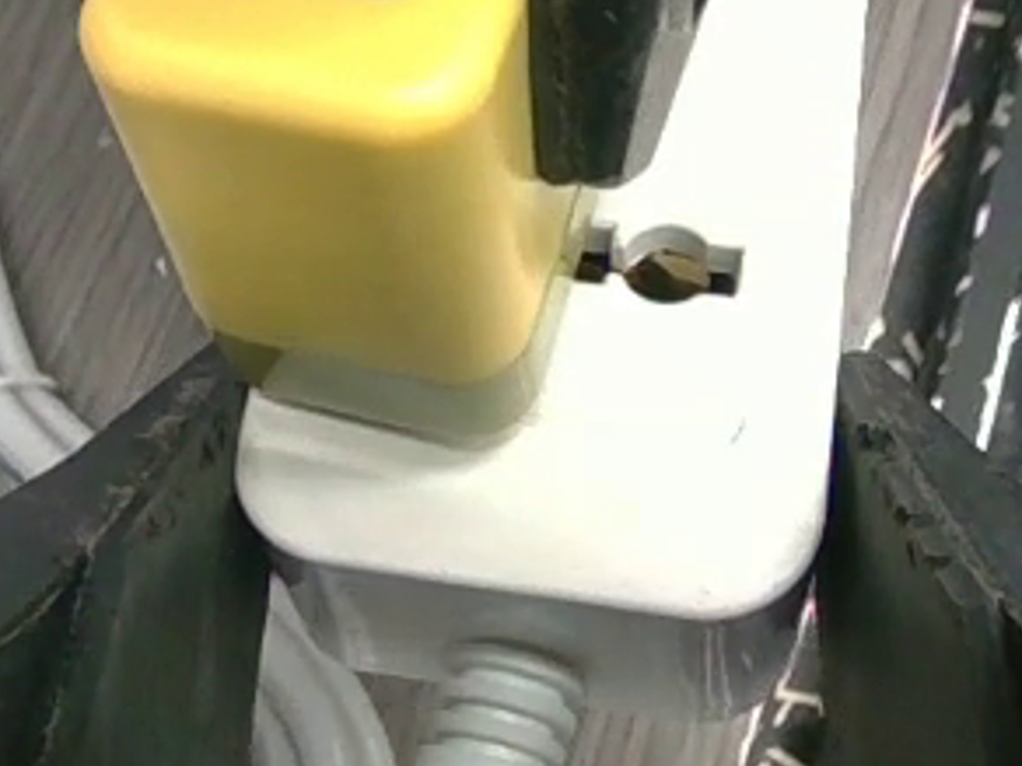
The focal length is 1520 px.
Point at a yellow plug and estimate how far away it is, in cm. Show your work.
Pixel: (302, 8)
Edges: (97, 76), (524, 25)
Apparent span = √((524 − 97)² + (76 − 25)²) = 430 px
Actual span ≈ 2.5 cm
Distance = focal length × actual span / apparent span = 1520 × 2.5 / 430 = 8.8 cm
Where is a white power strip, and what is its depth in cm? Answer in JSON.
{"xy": [603, 540], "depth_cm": 11.6}
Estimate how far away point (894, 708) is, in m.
0.104
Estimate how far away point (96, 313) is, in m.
0.231
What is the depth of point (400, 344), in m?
0.106
